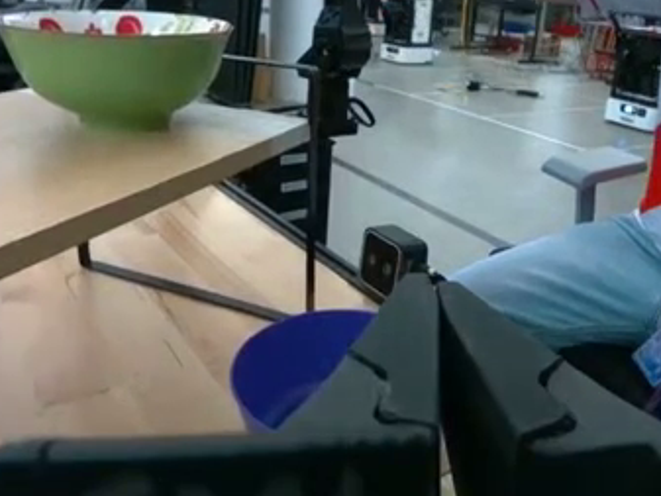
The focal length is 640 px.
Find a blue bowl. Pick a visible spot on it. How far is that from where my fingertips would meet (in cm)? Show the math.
Where the fingertips would meet: pixel (442, 308), depth ≈ 11.0 cm
Blue bowl: pixel (289, 357), depth ≈ 34.2 cm
Forward = object depth − fingertip depth = 34.2 − 11.0 = 23.2 cm
Right of the fingertips ≈ -6.1 cm
Down from the fingertips ≈ 6.8 cm
Total distance = √(forward² + right² + down²) = √(23.2² + (-6.1)² + 6.8²) = 24.9 cm
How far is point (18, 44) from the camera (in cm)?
32.8
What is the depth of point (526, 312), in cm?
65.0
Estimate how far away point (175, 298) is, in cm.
49.2
